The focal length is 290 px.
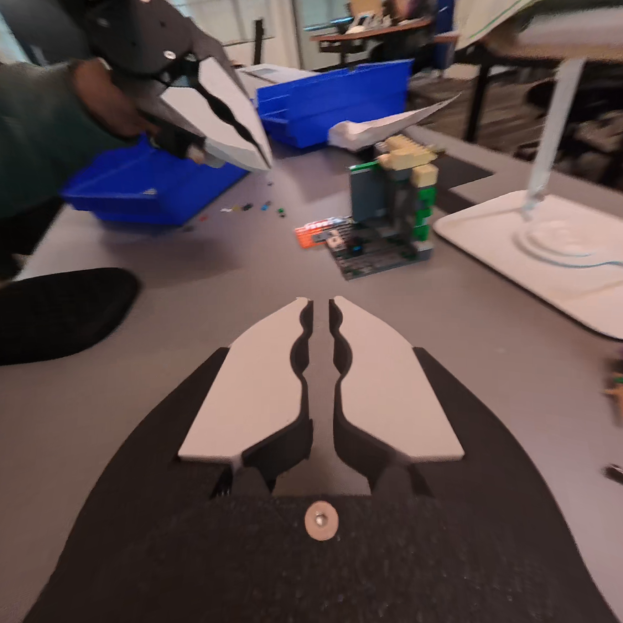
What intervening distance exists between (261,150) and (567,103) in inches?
11.34

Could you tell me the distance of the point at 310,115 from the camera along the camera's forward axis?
1.880 feet

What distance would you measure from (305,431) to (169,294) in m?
0.307

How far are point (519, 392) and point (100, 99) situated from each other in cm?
42.0

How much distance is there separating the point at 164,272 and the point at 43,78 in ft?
0.639

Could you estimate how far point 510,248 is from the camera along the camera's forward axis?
0.297m

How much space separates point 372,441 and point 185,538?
0.040 m

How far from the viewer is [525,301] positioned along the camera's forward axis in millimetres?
248

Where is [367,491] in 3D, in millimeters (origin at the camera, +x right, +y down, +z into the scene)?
(33, 105, 163)

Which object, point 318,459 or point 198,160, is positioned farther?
point 198,160

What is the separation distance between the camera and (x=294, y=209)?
44.0cm

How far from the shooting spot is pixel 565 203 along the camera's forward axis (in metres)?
0.339

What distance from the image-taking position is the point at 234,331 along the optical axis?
0.273 meters

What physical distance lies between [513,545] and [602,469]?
179mm

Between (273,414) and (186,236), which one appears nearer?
(273,414)

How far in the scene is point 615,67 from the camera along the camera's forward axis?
1.192 m

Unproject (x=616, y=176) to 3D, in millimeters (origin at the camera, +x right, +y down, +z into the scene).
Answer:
(1571, -687, 1436)

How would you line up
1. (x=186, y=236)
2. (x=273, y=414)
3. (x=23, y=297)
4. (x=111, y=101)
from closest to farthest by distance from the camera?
(x=273, y=414) → (x=111, y=101) → (x=23, y=297) → (x=186, y=236)

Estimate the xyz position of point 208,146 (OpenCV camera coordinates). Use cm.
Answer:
(-8.6, -13.8, 25.0)

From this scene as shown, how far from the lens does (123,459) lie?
64 millimetres

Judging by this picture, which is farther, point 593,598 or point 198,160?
point 198,160

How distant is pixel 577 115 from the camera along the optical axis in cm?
155.3

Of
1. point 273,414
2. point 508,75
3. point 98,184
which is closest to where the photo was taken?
point 273,414
